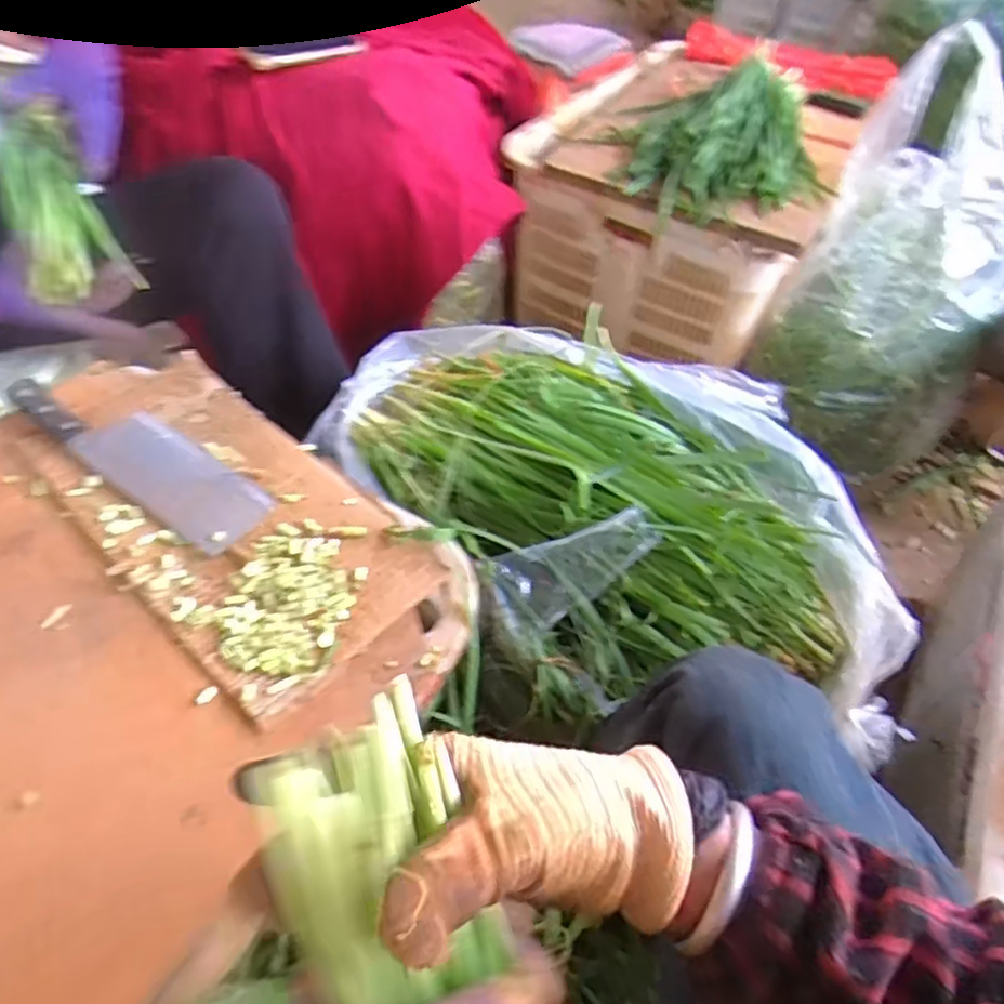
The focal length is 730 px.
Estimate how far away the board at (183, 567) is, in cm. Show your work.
Edge pixels: (90, 365), (355, 658)
Actual span: about 32.3 cm
Apparent span = sqrt((355 - 90)^2 + (658 - 365)^2) = 395 px
Depth = focal length * actual span / apparent span = 730 * 32.3 / 395 = 59.7 cm
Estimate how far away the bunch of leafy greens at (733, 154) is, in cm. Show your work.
Edge pixels: (616, 177), (804, 131)
Actual span: about 26.3 cm
Apparent span = sqrt((804 - 616)^2 + (177 - 131)^2) = 194 px
Depth = focal length * actual span / apparent span = 730 * 26.3 / 194 = 99.0 cm
